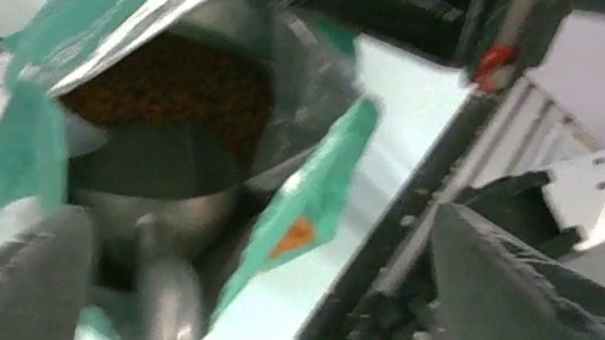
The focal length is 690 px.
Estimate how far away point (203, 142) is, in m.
0.305
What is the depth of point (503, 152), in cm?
74.7
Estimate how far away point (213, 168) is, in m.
0.294
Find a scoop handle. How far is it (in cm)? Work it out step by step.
Location: (165, 275)
Endpoints: (141, 307), (199, 296)
Size in the image = √((199 − 141)² + (307 − 296)²) = 59 px
Real size ≈ 1.7 cm
Depth = focal length × real size ÷ size in the image = 690 × 1.7 ÷ 59 = 19.9 cm
